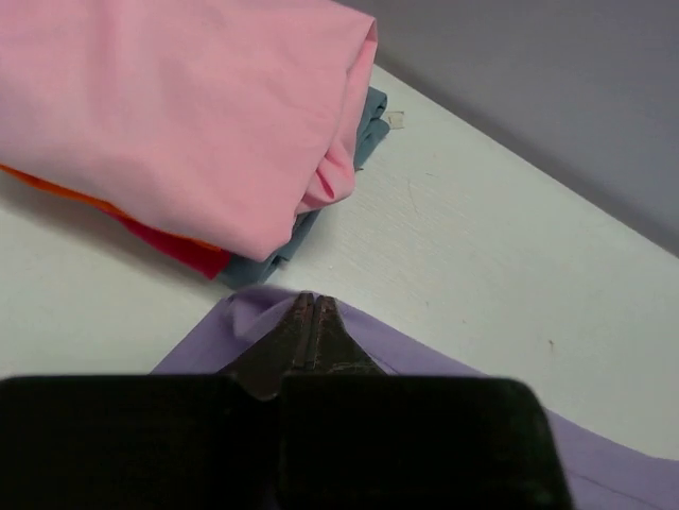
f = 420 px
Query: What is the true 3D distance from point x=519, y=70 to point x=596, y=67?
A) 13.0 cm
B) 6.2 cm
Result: B
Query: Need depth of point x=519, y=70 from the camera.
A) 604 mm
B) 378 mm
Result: B
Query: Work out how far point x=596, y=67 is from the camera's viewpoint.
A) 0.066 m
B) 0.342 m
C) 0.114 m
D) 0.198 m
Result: B
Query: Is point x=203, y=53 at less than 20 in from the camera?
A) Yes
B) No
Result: A
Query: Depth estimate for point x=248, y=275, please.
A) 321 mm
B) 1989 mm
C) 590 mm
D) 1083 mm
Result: A
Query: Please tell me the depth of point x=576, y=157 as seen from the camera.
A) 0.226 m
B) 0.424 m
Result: B
